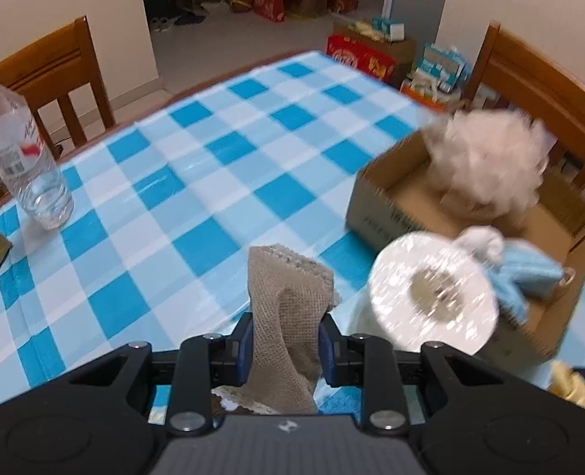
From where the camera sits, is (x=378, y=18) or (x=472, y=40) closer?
(x=472, y=40)

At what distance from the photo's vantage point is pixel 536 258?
0.296 metres

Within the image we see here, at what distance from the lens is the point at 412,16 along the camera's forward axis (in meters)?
1.696

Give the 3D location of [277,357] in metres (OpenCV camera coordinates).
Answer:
(-0.006, 0.050, 0.137)

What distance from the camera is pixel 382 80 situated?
1.557 metres

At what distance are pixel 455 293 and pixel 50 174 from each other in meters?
0.413

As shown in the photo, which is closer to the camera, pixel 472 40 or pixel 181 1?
pixel 472 40

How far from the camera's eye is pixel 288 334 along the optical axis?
5.45 inches

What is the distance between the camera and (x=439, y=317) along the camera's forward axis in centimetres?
20.4

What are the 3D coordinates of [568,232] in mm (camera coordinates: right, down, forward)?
(384, -7, 359)

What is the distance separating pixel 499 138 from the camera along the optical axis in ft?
0.963

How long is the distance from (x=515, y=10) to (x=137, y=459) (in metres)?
1.858

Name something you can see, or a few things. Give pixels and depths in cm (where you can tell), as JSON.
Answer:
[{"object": "beige mesh cloth", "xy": [286, 299]}, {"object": "checked table", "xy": [199, 189], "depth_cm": 38.8}]

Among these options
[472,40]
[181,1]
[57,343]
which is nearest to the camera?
[57,343]

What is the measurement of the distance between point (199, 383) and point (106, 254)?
12.52 inches

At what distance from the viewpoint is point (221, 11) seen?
9.108 ft

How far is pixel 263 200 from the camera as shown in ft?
1.250

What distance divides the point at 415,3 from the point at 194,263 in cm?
212.4
